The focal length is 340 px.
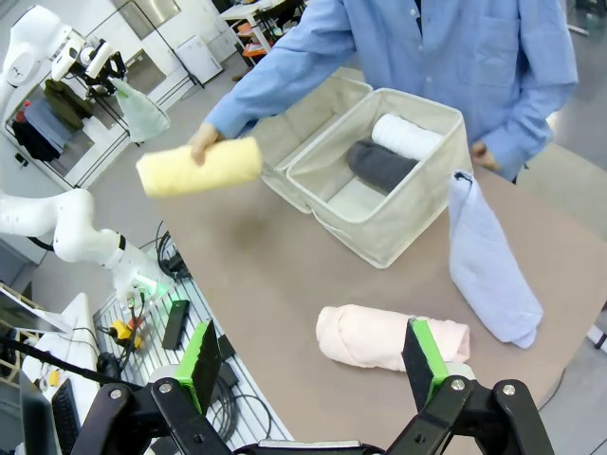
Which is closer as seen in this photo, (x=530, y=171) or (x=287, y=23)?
(x=530, y=171)

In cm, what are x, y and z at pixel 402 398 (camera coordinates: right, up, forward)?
(14.6, -24.5, 46.4)

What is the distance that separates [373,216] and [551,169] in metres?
1.557

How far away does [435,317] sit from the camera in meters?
0.512

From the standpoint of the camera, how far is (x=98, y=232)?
0.862 meters

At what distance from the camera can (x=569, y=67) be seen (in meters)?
0.409

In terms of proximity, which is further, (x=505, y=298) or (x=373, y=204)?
(x=373, y=204)

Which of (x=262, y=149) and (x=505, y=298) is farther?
(x=262, y=149)

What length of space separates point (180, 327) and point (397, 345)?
0.676 m

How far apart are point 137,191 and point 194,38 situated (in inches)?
79.50

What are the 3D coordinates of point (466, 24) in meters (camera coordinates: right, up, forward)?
(0.275, 0.359, 0.465)

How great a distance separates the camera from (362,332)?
1.542 feet

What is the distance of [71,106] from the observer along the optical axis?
10.382 ft

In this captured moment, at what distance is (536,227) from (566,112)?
1.764 m

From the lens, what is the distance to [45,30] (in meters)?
0.467

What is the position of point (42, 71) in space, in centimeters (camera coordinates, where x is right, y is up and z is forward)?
(-297.6, 185.5, 276.5)

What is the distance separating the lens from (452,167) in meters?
0.557

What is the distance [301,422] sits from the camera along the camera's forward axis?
0.506 meters

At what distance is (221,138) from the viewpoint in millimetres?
626

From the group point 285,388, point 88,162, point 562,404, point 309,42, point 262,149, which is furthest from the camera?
point 88,162

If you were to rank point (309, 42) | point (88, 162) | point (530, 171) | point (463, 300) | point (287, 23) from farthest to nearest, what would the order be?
point (88, 162) → point (287, 23) → point (530, 171) → point (309, 42) → point (463, 300)

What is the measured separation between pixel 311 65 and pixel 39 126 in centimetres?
399.8

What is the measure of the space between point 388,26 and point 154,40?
4.031 metres
